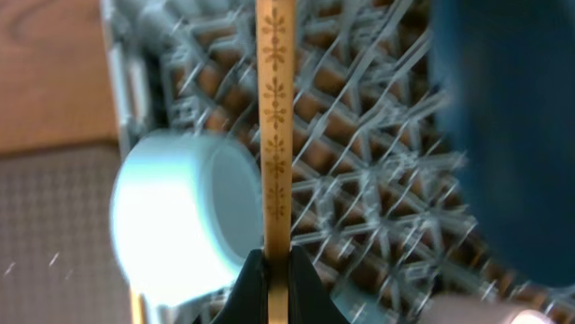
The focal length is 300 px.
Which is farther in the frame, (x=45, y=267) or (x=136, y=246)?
(x=45, y=267)

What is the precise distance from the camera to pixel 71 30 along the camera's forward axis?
361 mm

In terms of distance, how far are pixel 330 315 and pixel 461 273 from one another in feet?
1.038

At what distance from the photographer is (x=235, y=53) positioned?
1.127 ft

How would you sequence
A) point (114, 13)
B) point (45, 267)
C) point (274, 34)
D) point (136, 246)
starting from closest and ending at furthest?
point (274, 34) → point (136, 246) → point (114, 13) → point (45, 267)

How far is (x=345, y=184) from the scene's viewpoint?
32.8 centimetres

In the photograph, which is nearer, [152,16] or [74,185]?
[152,16]

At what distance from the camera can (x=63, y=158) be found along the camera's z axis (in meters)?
0.344

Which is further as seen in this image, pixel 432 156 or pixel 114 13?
pixel 432 156

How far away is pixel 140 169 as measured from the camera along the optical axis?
0.568 ft

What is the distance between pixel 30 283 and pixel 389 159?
0.428 meters

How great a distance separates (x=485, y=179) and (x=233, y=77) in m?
0.264

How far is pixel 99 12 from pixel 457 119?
41.4 centimetres

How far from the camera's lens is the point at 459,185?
0.257 m

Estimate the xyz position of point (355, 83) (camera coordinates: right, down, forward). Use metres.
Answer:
(0.074, -0.085, 0.331)

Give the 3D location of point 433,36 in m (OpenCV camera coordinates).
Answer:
(0.119, -0.102, 0.247)

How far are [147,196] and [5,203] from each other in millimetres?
310

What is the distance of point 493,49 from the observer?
221mm

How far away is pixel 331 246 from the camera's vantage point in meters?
0.328

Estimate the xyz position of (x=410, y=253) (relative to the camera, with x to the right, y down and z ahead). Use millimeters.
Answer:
(129, 97, 320)

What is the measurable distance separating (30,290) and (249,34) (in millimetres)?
384

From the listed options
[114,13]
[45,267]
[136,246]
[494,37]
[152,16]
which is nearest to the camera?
[136,246]

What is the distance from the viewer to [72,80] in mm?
357
